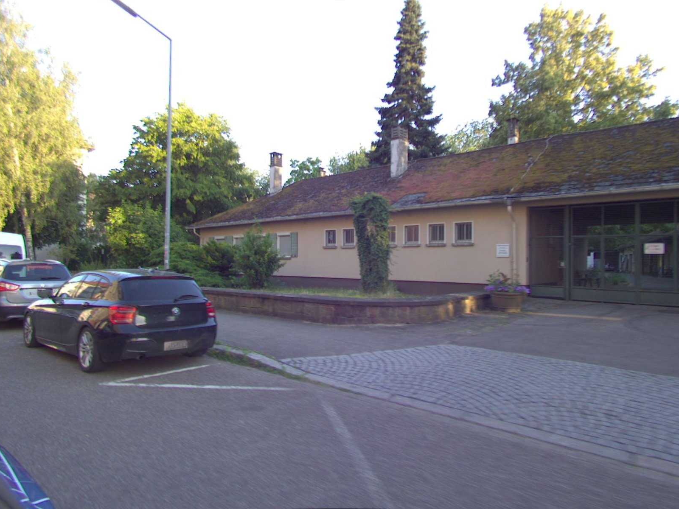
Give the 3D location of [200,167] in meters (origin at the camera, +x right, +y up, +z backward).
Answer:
(-10.00, 6.11, -30.54)

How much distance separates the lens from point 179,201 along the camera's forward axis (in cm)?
3440

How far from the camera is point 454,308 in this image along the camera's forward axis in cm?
976

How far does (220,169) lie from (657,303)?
2954 centimetres

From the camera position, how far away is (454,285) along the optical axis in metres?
15.4

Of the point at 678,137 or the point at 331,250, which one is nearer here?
the point at 678,137

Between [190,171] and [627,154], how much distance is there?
28910 mm

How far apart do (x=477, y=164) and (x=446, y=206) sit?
3.59 metres

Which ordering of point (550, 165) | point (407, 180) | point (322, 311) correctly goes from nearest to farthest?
point (322, 311)
point (550, 165)
point (407, 180)

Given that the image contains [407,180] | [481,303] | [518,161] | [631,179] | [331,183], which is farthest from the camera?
[331,183]

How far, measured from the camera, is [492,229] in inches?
568

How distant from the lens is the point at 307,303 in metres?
9.34

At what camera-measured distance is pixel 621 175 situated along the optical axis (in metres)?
12.1

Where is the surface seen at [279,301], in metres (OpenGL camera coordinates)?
(-1.41, -1.09, -10.00)

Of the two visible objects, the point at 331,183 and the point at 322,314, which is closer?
the point at 322,314

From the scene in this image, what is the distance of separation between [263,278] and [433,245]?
655 cm

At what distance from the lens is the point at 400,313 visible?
8759 mm

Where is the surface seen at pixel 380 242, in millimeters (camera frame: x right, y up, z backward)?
(1322, 364, -13630)

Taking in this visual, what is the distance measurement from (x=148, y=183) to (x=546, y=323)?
97.8ft

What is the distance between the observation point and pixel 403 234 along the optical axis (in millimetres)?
16775

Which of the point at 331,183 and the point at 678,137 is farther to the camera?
the point at 331,183

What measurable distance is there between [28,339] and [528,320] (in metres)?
9.81

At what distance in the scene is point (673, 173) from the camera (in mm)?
11160
